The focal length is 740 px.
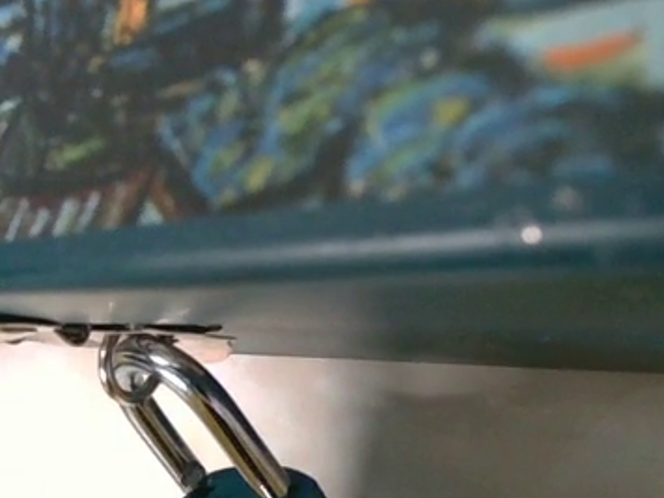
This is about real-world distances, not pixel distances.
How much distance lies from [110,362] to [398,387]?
4.6cm

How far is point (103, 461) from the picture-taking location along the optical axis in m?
0.144

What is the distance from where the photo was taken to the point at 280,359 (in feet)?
0.406

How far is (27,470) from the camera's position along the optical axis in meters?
0.158

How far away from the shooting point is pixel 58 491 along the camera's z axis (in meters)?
0.150

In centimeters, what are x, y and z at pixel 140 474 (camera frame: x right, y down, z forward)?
(-3.7, 4.3, 13.7)

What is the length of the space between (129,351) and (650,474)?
63mm

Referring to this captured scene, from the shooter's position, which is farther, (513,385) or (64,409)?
(64,409)

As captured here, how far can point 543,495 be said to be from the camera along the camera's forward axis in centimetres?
9.4

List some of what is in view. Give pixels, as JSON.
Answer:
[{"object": "Starry Night box", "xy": [351, 27]}]

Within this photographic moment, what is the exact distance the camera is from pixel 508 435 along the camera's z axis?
0.099 metres

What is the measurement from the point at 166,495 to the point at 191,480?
45mm

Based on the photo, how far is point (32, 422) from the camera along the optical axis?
160 mm

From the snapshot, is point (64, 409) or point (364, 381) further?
point (64, 409)

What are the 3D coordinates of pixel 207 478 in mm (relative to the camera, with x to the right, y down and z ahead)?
(-16, 29, 91)

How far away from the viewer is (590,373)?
95 mm

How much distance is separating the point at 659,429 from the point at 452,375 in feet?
0.092
